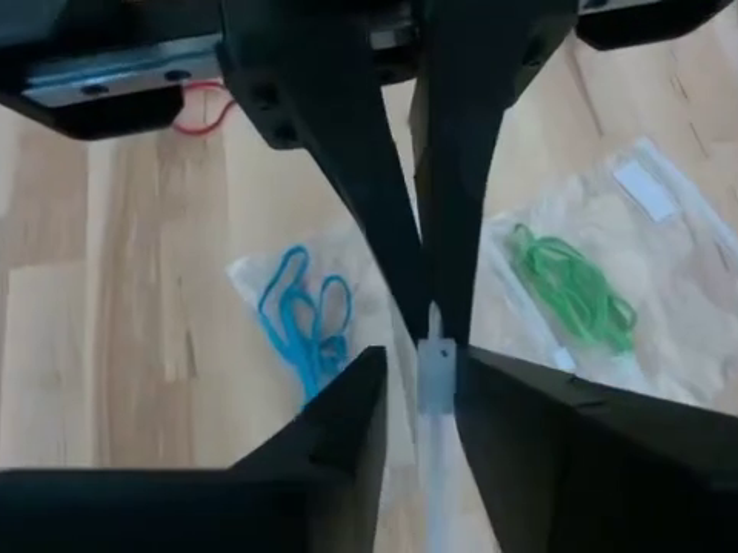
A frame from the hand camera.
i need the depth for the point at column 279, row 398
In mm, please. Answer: 282 mm or so.
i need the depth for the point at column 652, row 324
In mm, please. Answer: 313 mm or so.
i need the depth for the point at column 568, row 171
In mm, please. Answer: 348 mm or so.
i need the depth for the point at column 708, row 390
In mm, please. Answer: 301 mm or so.
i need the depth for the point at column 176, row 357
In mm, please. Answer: 286 mm or so.
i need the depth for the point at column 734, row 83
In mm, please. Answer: 388 mm or so.
